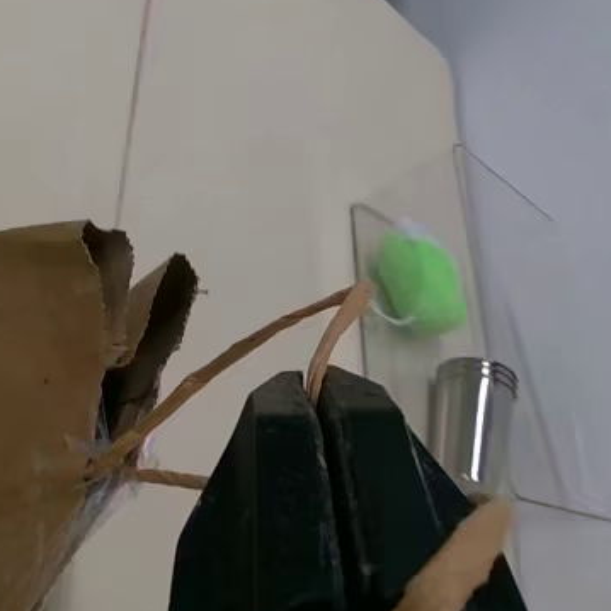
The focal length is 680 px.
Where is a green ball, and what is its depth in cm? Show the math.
Pixel: (416, 274)
Opposite edges: (398, 232), (441, 332)
Apparent span = √((441 - 398)² + (332 - 232)²) = 109 px
Physical span ≈ 8.0 cm
Depth = focal length · physical span / apparent span = 680 · 8.0 / 109 = 49.9 cm
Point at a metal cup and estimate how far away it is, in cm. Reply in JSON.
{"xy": [473, 397], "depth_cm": 47.1}
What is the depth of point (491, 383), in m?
0.48
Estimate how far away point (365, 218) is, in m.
0.51
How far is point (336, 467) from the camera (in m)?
0.07
